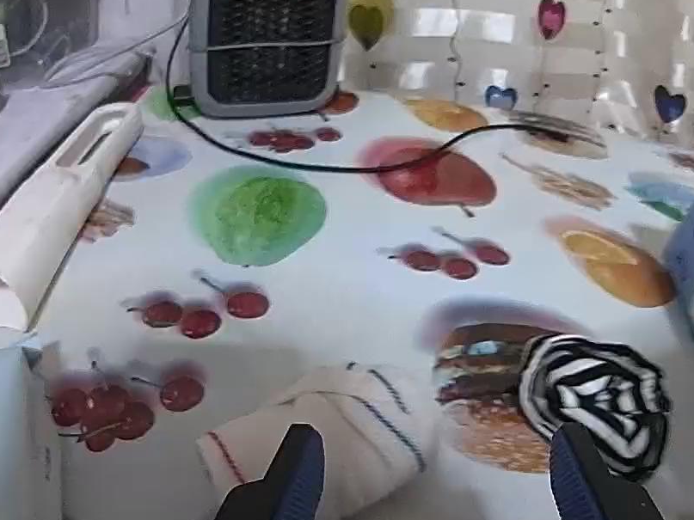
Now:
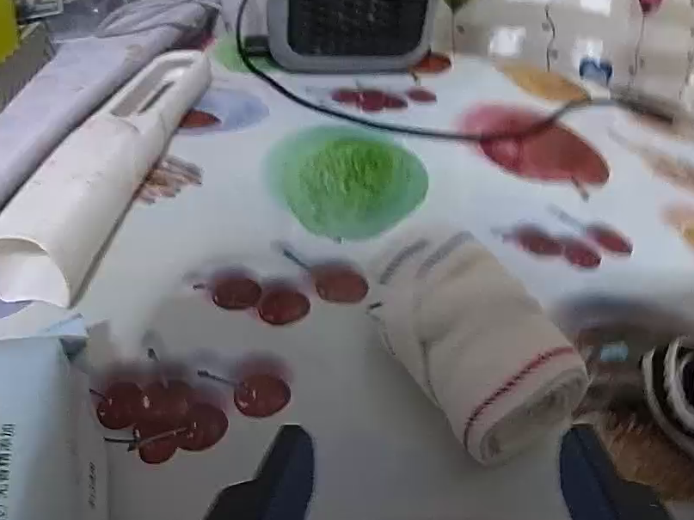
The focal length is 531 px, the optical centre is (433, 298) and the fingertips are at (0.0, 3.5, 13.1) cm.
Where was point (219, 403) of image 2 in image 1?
[148, 402]
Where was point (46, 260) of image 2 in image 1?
[8, 292]
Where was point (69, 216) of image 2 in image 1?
[24, 255]
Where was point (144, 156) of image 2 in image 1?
[84, 201]
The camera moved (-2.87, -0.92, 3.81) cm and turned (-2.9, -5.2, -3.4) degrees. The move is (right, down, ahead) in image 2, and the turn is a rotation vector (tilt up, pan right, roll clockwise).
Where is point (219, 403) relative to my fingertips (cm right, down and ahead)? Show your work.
Same point in image 1: (148, 402)
Lens distortion: too large to triangulate
Depth: about 16.6 cm
Right of the camera: about -7.2 cm
Down from the camera: about 3.5 cm
Offset = (right, down, depth) - fingertips = (-7.2, 3.5, 16.6) - (0.0, 3.5, 13.1) = (-7.2, 0.0, 3.5) cm
If I closed now, would that point be between the fingertips? no
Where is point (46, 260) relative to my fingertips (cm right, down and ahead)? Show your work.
Same point in image 1: (8, 292)
Lens distortion: too large to triangulate
Depth: about 16.0 cm
Right of the camera: about -14.5 cm
Down from the camera: about -1.5 cm
Offset = (right, down, depth) - fingertips = (-14.5, -1.5, 16.0) - (0.0, 3.5, 13.1) = (-14.5, -5.0, 2.9) cm
If I closed now, would that point be between the fingertips? no
